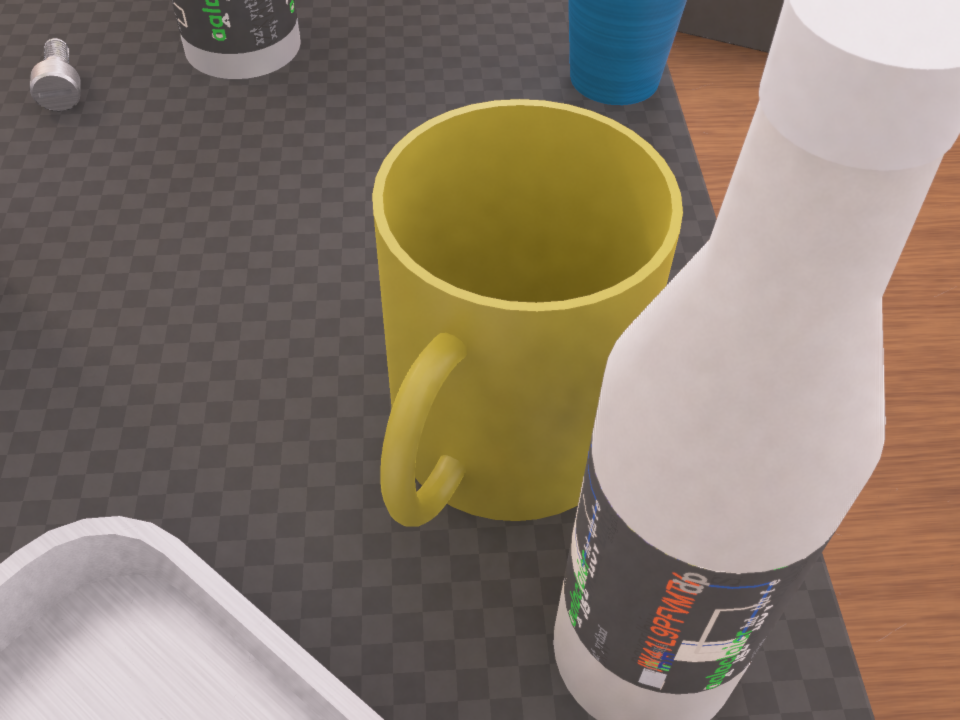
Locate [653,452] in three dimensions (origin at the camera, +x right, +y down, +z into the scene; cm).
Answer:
(3.5, 1.8, 19.2)

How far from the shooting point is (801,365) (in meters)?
0.17

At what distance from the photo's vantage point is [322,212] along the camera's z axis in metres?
0.44

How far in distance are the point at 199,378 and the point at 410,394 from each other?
5.98 inches

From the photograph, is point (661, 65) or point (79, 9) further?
point (79, 9)

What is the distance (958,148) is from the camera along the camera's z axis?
1743mm

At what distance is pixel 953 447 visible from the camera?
4.397 ft

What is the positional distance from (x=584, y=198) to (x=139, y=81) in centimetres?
28.4

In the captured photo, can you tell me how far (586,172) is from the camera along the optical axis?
32.2 centimetres

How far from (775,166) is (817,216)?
10 mm

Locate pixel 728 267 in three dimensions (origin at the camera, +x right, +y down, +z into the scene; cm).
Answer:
(4.3, -1.6, 16.7)

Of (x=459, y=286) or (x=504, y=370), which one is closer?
(x=504, y=370)

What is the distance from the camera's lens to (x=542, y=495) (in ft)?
1.09

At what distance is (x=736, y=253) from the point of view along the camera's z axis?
164mm

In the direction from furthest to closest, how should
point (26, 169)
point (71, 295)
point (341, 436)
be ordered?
point (26, 169)
point (71, 295)
point (341, 436)

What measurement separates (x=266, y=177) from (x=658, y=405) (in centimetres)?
31.3

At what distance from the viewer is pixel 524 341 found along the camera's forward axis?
264mm
